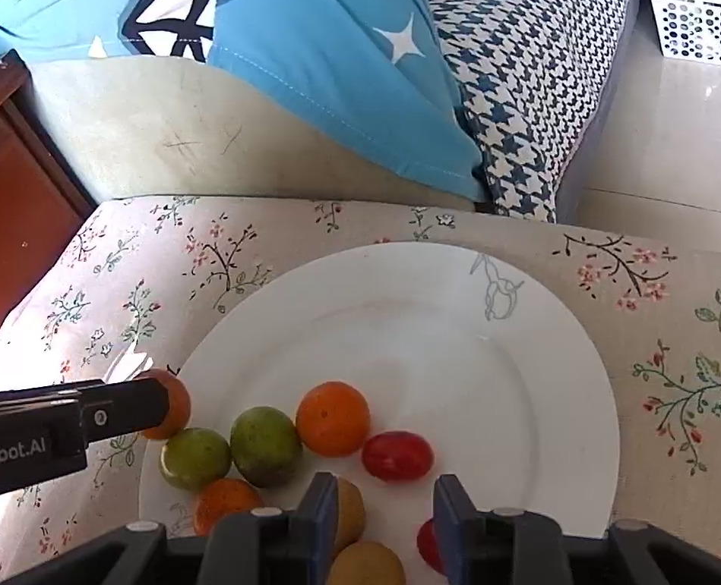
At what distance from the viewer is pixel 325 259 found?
11.14 inches

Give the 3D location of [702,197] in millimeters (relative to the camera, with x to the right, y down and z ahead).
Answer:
(488, -150, 702)

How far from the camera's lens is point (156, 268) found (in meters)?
0.358

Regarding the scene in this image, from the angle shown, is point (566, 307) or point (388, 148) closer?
point (566, 307)

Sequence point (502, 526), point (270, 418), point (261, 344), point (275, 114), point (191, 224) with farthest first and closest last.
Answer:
point (191, 224) > point (275, 114) > point (261, 344) > point (270, 418) > point (502, 526)

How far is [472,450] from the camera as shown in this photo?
0.207m

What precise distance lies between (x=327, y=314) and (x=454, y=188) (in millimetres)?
110

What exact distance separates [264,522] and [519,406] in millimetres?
140

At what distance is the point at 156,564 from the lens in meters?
0.078

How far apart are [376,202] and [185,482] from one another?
0.180 meters

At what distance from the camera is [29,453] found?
119mm

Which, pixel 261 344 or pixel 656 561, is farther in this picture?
pixel 261 344

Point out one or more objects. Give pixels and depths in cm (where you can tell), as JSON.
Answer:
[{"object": "white plate", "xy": [463, 328], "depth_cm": 23.8}, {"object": "orange", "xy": [176, 401]}, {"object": "red tomato", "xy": [399, 454], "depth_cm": 20.4}, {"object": "blue pillow", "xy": [266, 19], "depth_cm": 24.4}]

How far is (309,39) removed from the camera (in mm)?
246

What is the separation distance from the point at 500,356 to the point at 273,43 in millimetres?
180

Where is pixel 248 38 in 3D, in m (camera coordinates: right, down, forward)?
(-0.055, -0.126, 0.256)

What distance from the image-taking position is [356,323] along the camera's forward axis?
261mm

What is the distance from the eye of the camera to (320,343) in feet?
0.861
